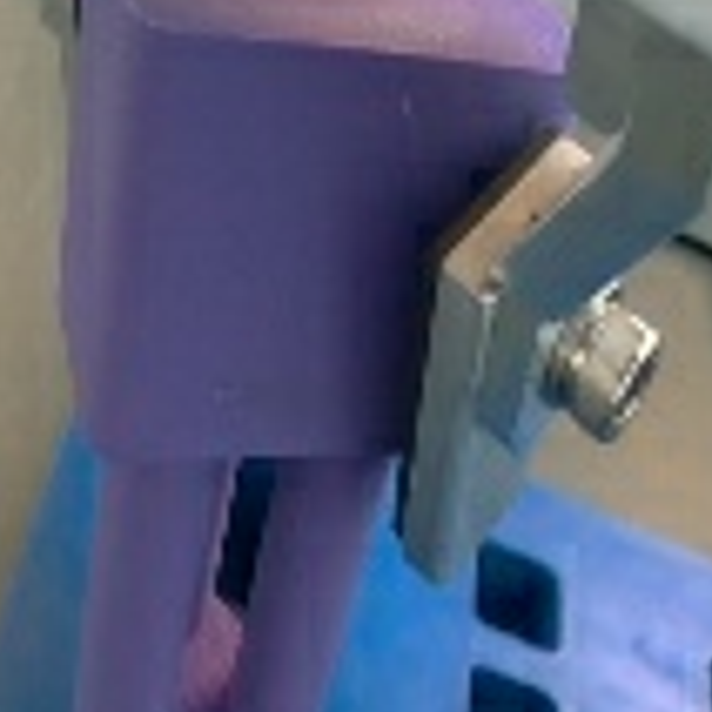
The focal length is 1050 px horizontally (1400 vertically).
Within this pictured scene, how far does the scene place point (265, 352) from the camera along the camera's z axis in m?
0.13

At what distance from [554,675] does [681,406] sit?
0.19 metres

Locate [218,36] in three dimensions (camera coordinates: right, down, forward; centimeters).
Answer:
(-1.5, -2.6, 11.7)

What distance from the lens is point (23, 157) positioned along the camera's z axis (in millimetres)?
393

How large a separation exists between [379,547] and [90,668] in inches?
4.62

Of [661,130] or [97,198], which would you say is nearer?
[661,130]

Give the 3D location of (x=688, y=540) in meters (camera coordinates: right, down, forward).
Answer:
(0.117, 0.050, 0.384)

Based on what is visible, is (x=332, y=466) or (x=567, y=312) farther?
(x=332, y=466)

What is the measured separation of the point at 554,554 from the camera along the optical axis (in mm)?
284

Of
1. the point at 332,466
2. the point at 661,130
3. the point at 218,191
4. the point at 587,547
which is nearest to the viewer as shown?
the point at 661,130

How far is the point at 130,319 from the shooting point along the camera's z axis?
0.13 m

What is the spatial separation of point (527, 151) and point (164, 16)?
0.144 feet

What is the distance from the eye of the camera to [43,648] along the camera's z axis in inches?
8.55

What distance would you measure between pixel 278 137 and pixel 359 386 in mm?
28

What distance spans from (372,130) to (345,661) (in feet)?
0.45

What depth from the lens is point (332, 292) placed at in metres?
0.13

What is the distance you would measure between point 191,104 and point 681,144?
0.05 m

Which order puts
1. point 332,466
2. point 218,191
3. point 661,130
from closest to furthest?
1. point 661,130
2. point 218,191
3. point 332,466

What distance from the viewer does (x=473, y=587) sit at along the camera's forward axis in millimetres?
267

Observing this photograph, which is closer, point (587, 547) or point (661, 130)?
point (661, 130)

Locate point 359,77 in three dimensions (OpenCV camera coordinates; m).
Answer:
(0.000, -0.023, 0.123)

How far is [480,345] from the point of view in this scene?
120mm

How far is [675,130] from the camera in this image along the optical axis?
0.10 metres
